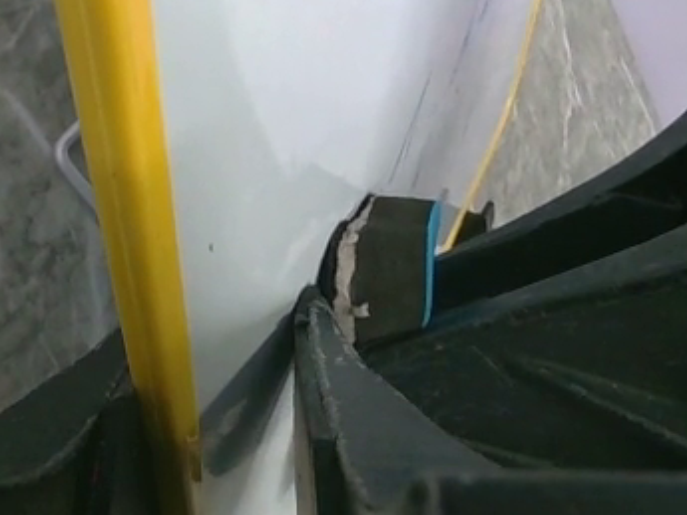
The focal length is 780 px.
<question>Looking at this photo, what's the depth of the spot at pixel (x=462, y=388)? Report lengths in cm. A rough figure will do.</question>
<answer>15 centimetres.</answer>
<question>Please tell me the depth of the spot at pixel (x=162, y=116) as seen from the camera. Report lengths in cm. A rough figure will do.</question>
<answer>7 centimetres.</answer>
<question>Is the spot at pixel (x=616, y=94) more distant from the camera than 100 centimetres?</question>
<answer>No.</answer>
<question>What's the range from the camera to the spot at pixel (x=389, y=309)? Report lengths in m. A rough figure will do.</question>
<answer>0.15 metres.</answer>
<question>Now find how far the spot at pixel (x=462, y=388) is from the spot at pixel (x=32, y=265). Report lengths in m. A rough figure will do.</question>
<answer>0.14 metres.</answer>
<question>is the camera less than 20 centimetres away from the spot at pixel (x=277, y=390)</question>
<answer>Yes.</answer>
